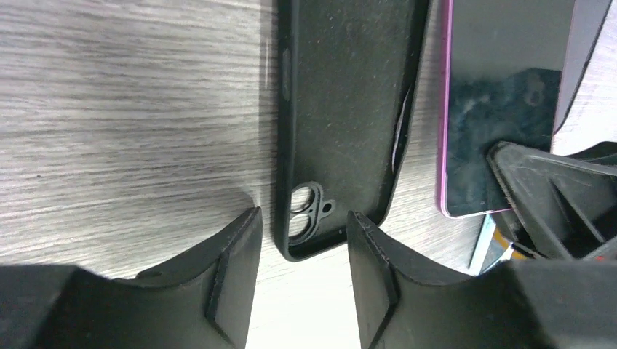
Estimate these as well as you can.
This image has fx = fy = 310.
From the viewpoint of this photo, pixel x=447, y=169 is 7 inches away.
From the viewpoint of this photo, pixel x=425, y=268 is 3 inches away.
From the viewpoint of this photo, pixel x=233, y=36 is 4 inches away.
